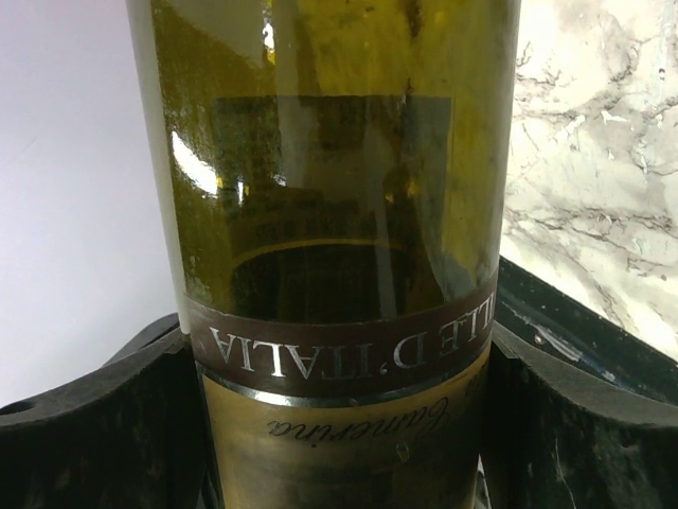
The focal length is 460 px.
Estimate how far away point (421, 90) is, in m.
0.072
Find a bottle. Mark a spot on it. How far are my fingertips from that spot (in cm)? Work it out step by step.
Where the fingertips would meet: at (347, 316), depth: about 14.9 cm
Bottle: at (328, 103), depth: about 7.0 cm
Ahead = object depth - fingertip depth = 7.0 - 14.9 = -7.9 cm
Right of the fingertips: about 0.0 cm
Down from the fingertips: about -4.2 cm
Straight-line distance = sqrt(ahead^2 + right^2 + down^2) = sqrt((-7.9)^2 + 0.0^2 + (-4.2)^2) = 8.9 cm
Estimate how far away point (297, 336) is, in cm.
8.0
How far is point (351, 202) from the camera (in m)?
0.075
